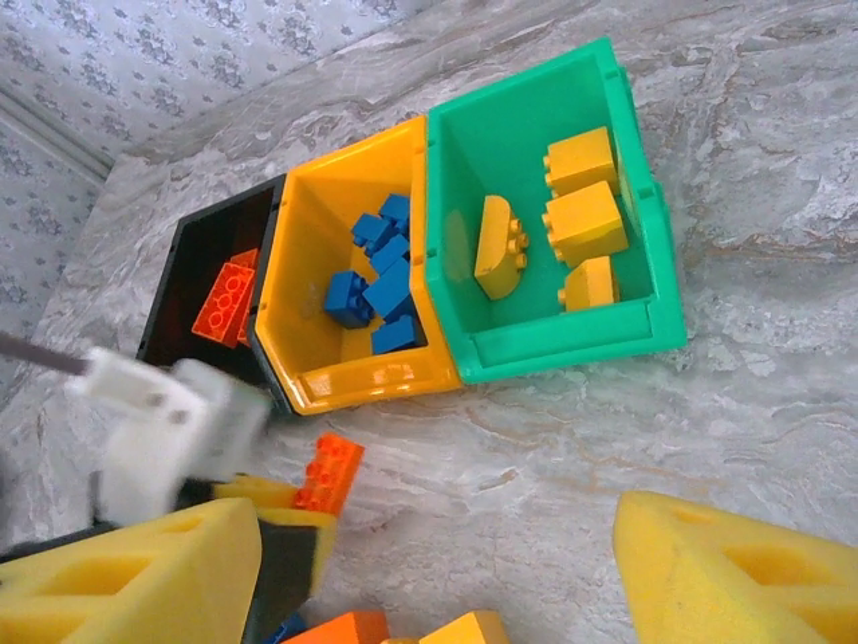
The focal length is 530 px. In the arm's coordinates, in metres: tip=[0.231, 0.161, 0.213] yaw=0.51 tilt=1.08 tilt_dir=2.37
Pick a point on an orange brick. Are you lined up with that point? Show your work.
Orange brick: at (331, 472)
Where the gripper would land, going straight down: (644, 597)
Offset right in the image ≈ -0.149 m
Offset up in the image ≈ 0.070 m
Image right, in the arm's axes = (cos(yaw), sin(yaw)) = (cos(0.51), sin(0.51)) = (0.873, 0.488)
Image up, in the arm's axes = (-sin(yaw), cos(yaw)) = (-0.488, 0.873)
Move = offset right × image right + offset up × image up = -0.149 × (0.873, 0.488) + 0.070 × (-0.488, 0.873) = (-0.164, -0.012) m
Goal = tip + move = (0.231, 0.161) + (-0.164, -0.012) = (0.067, 0.149) m
Length of the move = √((-0.164)² + (-0.012)²) = 0.164 m
Lined up (within 0.02 m)? 0.164 ≥ 0.02, so no
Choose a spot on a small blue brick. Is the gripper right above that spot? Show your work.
Small blue brick: at (346, 305)
Where the gripper would land, going straight down: (644, 597)
Offset right in the image ≈ -0.152 m
Offset up in the image ≈ 0.189 m
Image right, in the arm's axes = (cos(yaw), sin(yaw)) = (cos(0.51), sin(0.51)) = (0.873, 0.488)
Image up, in the arm's axes = (-sin(yaw), cos(yaw)) = (-0.488, 0.873)
Move = offset right × image right + offset up × image up = -0.152 × (0.873, 0.488) + 0.189 × (-0.488, 0.873) = (-0.225, 0.091) m
Goal = tip + move = (0.231, 0.161) + (-0.225, 0.091) = (0.006, 0.252) m
Length of the move = √((-0.225)² + 0.091²) = 0.243 m
Lined up (within 0.02 m)? 0.243 ≥ 0.02, so no
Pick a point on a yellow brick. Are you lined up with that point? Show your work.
Yellow brick: at (582, 220)
Where the gripper would land, going straight down: (644, 597)
Offset right in the image ≈ 0.015 m, ignoring height (the point only appears left of the landing spot because of the viewpoint)
Offset up in the image ≈ 0.195 m
Image right, in the arm's axes = (cos(yaw), sin(yaw)) = (cos(0.51), sin(0.51)) = (0.873, 0.488)
Image up, in the arm's axes = (-sin(yaw), cos(yaw)) = (-0.488, 0.873)
Move = offset right × image right + offset up × image up = 0.015 × (0.873, 0.488) + 0.195 × (-0.488, 0.873) = (-0.082, 0.178) m
Goal = tip + move = (0.231, 0.161) + (-0.082, 0.178) = (0.149, 0.339) m
Length of the move = √((-0.082)² + 0.178²) = 0.196 m
Lined up (within 0.02 m)? 0.196 ≥ 0.02, so no
